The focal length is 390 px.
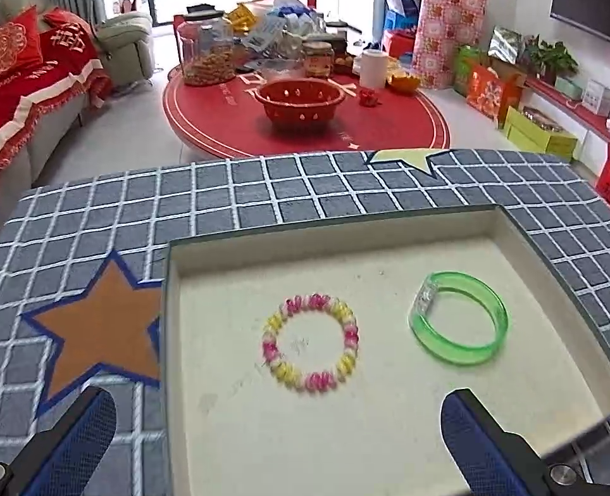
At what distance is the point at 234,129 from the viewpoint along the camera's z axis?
2.537 feet

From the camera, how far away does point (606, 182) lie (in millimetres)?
1290

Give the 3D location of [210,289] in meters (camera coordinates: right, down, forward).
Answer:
(-0.070, 0.031, 0.284)

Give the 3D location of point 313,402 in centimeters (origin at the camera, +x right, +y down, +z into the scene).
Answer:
(0.6, 9.0, 21.7)

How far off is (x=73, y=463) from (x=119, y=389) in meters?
0.164

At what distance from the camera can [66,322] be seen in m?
0.256

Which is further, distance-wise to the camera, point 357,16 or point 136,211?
point 357,16

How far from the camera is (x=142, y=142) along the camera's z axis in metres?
1.675

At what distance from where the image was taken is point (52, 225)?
1.141 ft

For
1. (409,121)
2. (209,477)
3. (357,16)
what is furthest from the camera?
(357,16)

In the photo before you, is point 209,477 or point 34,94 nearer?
point 209,477

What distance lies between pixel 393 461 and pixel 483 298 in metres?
0.144

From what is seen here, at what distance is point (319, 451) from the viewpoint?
19.5 centimetres

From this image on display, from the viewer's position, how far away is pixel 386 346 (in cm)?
24.8

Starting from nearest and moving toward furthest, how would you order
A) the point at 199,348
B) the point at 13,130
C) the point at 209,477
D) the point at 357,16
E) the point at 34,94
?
1. the point at 209,477
2. the point at 199,348
3. the point at 13,130
4. the point at 34,94
5. the point at 357,16

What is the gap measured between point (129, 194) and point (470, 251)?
34.5 centimetres

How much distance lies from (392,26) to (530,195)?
289.0cm

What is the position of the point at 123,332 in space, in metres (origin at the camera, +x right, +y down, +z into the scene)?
(-0.130, 0.059, 0.253)

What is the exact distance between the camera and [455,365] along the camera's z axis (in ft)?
0.779

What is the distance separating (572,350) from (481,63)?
7.879ft

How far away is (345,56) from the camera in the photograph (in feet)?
3.650

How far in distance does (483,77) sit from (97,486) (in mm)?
2476

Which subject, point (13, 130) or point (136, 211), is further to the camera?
point (13, 130)
